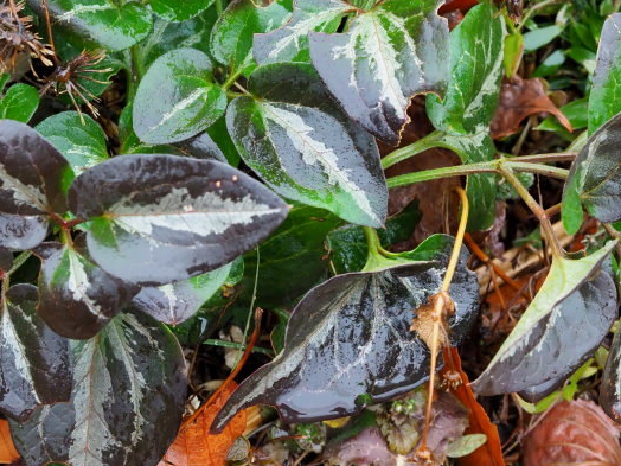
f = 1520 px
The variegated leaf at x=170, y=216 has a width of 3 centimeters.
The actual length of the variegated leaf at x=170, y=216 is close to 5 centimeters.
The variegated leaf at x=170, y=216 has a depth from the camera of 35 centimeters.
